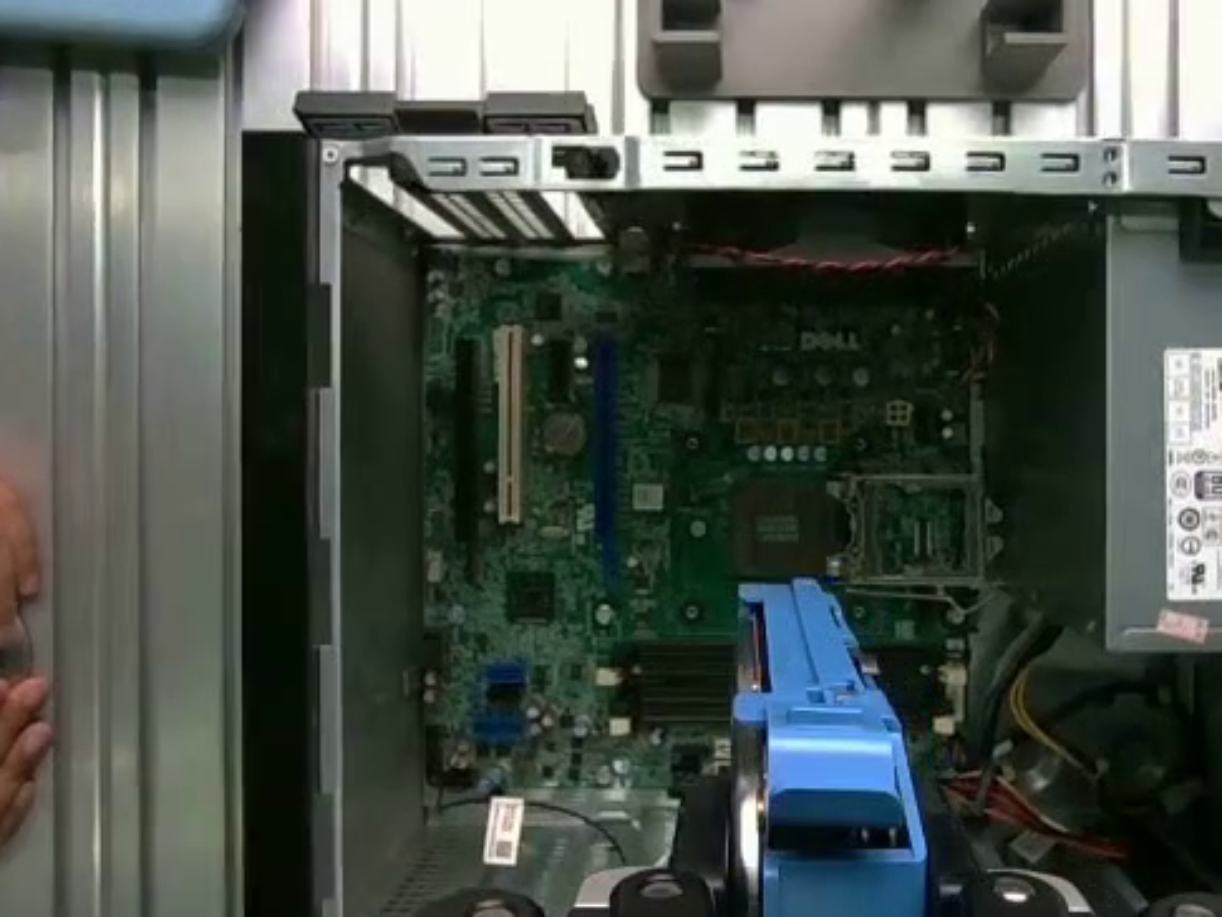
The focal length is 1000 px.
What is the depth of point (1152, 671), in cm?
46.0
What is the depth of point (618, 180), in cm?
28.8
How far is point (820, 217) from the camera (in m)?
0.302
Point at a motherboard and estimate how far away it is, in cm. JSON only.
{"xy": [653, 442], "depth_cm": 44.7}
